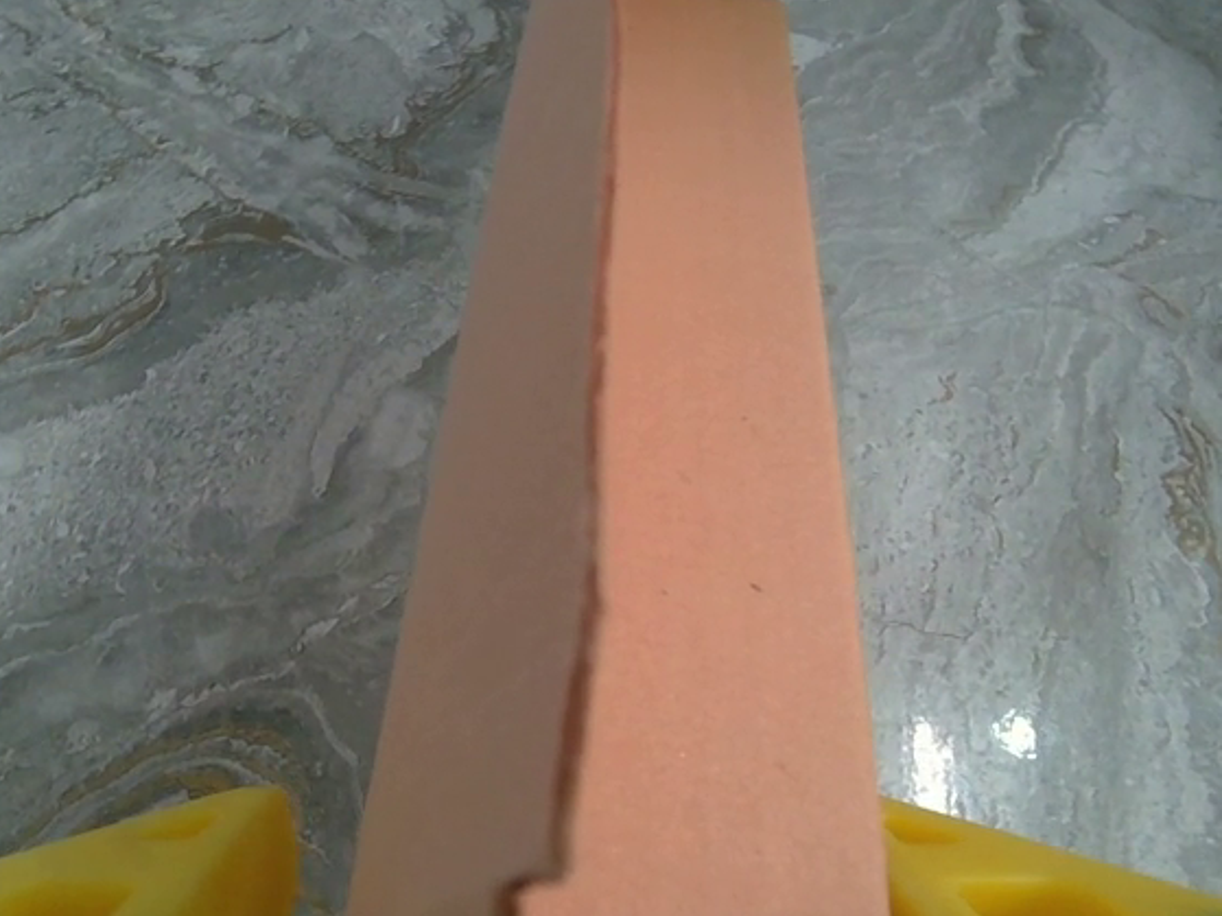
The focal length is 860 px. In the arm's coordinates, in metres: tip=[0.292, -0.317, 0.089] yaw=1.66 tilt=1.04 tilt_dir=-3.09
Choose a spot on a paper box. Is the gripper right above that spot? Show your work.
Paper box: at (621, 831)
Spot straight below the gripper: (545, 837)
Error right in the picture ≈ 0.003 m
Error up in the picture ≈ -0.007 m
Picture right, in the arm's axes = (cos(yaw), sin(yaw)) = (cos(1.66), sin(1.66)) = (-0.089, 0.996)
Picture up, in the arm's axes = (-sin(yaw), cos(yaw)) = (-0.996, -0.089)
Move = error right × picture right + error up × picture up = 0.003 × (-0.089, 0.996) + (-0.007) × (-0.996, -0.089) = (0.007, 0.004) m
Target = tip + move = (0.292, -0.317) + (0.007, 0.004) = (0.299, -0.313) m
Distance to move = √(0.007² + 0.004²) = 0.008 m
Lined up (within 0.02 m)? 0.008 < 0.02, so yes
